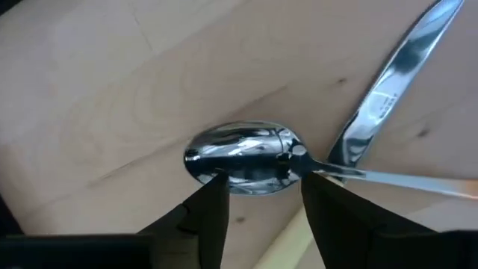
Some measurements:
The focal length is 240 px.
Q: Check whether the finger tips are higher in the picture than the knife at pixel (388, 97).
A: No.
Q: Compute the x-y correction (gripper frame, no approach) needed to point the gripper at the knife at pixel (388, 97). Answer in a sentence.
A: The in-plane displacement from the gripper axis to the knife at pixel (388, 97) amounts to 6.7 cm to the right and 3.2 cm up.
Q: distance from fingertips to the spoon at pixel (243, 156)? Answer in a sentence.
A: The gap from the gripper tips to the spoon at pixel (243, 156) is around 1.4 cm.
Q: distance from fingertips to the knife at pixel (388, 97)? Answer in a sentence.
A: The gap from the gripper tips to the knife at pixel (388, 97) is around 8.0 cm.
